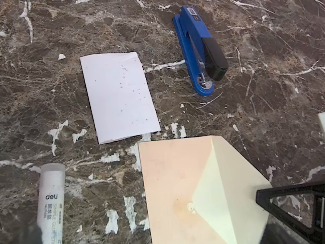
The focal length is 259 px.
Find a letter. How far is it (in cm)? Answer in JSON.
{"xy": [118, 96], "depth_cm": 35.9}
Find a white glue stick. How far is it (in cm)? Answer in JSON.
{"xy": [51, 220], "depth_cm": 25.3}
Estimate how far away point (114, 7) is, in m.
0.443
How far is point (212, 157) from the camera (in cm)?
37.8
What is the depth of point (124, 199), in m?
0.310
